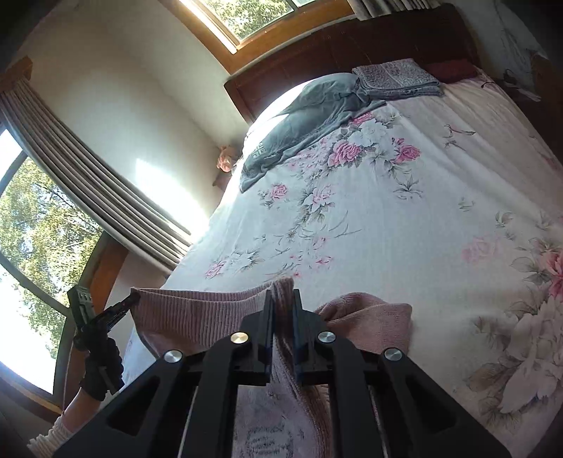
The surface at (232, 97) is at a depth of 1374 mm.
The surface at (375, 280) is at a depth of 384 mm.
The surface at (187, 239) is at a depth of 1388 mm.
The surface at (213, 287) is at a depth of 595 mm.
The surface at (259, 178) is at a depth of 988 mm.
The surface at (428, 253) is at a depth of 341 mm.
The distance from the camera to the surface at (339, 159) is 736 mm.
